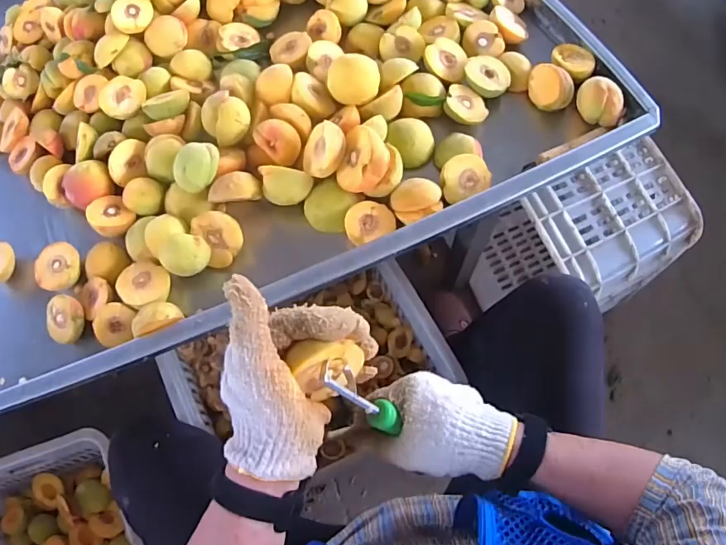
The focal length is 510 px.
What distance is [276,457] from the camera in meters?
0.321

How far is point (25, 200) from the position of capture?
608 millimetres

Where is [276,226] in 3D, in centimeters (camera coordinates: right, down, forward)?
(-10.8, -5.7, 62.8)

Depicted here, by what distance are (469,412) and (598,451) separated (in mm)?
111

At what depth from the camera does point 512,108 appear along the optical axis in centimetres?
66.7

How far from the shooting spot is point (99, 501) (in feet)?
2.207

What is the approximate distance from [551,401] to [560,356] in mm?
45

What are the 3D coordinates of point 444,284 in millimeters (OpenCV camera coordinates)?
(151, 23, 935)

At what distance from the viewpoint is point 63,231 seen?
1.916ft

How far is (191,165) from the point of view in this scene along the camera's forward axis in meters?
0.535

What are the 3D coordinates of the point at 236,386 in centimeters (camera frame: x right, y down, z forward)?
(-8.1, 7.5, 32.0)

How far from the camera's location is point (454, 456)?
1.200ft

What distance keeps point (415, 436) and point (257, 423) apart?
125 mm

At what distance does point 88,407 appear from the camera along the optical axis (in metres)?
0.838

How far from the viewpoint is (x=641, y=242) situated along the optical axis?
2.062 feet

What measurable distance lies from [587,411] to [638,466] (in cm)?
14.6
